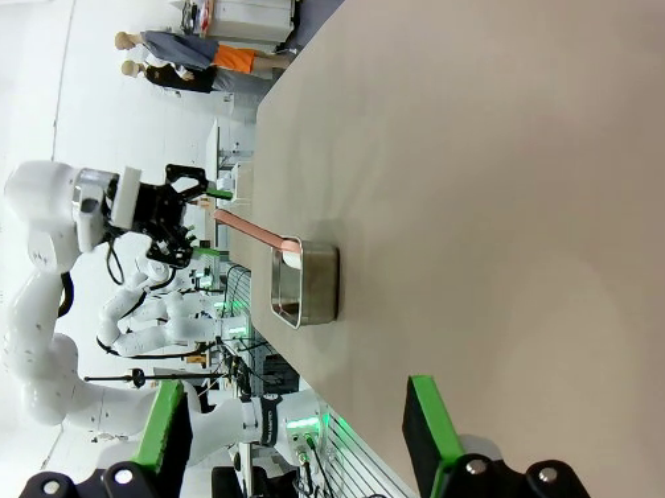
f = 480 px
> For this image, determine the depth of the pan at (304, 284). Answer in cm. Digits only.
62.1
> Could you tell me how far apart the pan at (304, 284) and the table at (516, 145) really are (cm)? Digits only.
36.1
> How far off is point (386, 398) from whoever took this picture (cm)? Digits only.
50.5
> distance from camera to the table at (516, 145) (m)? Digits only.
0.324
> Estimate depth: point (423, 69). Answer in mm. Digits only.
448
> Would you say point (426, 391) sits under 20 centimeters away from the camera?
yes
